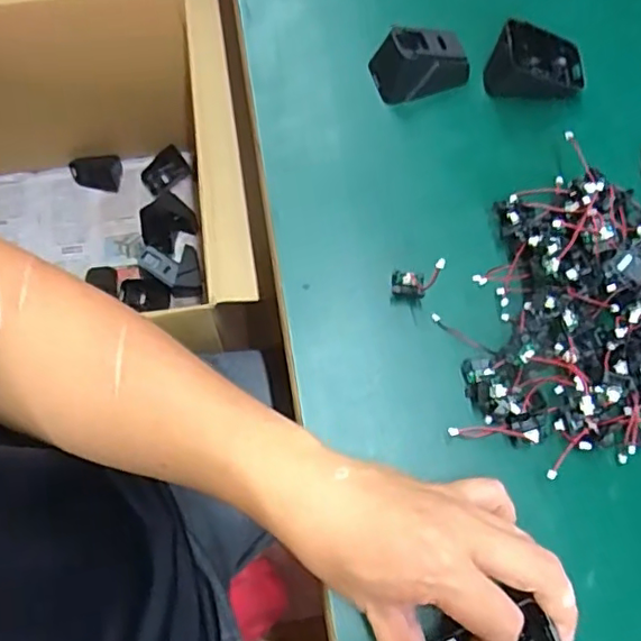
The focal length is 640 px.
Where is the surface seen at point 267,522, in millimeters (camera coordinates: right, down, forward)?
(-28, 108, 342)

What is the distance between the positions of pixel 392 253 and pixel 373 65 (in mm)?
147

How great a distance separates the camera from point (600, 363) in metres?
0.393

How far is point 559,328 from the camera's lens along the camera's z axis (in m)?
0.398

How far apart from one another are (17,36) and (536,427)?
628 millimetres

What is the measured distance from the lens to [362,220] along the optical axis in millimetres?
446

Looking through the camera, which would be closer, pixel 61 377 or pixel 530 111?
pixel 61 377

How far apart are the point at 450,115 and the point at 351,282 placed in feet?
0.489

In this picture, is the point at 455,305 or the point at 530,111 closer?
the point at 455,305

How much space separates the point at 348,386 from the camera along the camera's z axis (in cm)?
41.0

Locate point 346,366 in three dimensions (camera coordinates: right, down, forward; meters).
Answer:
(0.017, 0.030, 0.416)

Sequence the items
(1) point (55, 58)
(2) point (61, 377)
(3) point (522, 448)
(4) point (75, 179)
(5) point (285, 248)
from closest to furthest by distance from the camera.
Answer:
(2) point (61, 377)
(3) point (522, 448)
(5) point (285, 248)
(1) point (55, 58)
(4) point (75, 179)

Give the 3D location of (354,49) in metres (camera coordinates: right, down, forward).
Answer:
(0.026, -0.205, 0.487)

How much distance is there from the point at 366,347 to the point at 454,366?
58mm

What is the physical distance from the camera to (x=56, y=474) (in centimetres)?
36.4

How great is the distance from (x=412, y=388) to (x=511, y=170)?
0.565ft

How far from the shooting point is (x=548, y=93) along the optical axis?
46.6 cm

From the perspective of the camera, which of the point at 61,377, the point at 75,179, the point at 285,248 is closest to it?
the point at 61,377

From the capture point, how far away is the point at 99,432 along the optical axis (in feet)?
1.161

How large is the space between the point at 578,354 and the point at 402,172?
172mm

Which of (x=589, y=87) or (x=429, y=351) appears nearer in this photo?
(x=429, y=351)

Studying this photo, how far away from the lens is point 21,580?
30.3 cm

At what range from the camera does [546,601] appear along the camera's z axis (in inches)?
12.67
